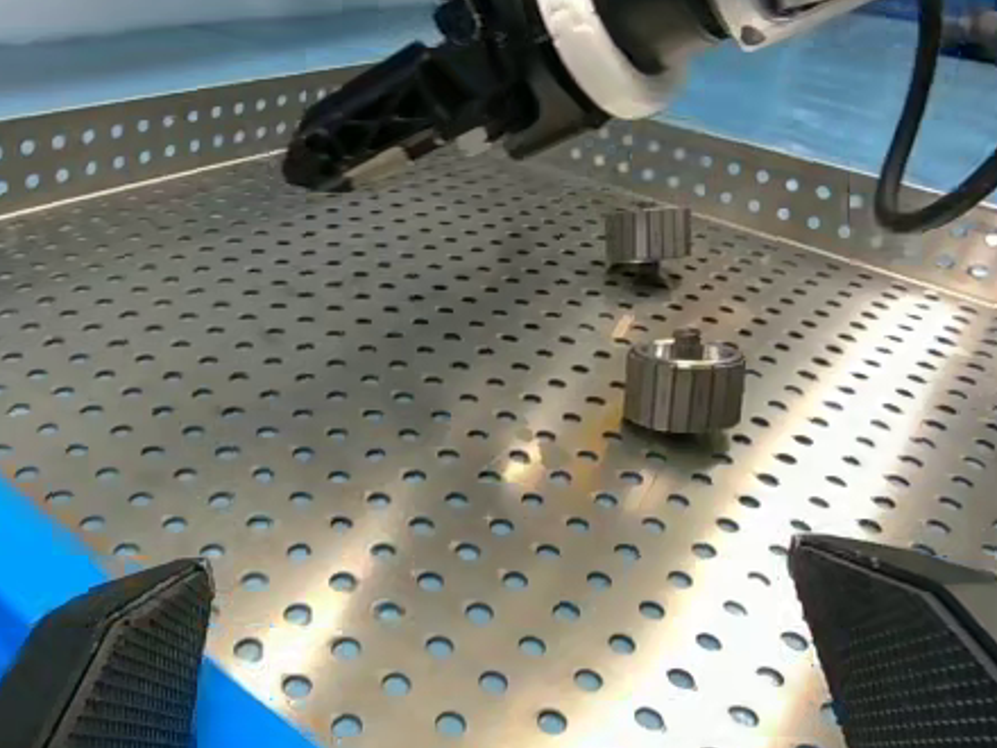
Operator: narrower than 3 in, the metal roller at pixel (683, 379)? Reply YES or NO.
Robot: YES
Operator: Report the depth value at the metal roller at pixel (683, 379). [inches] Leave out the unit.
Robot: 11.5
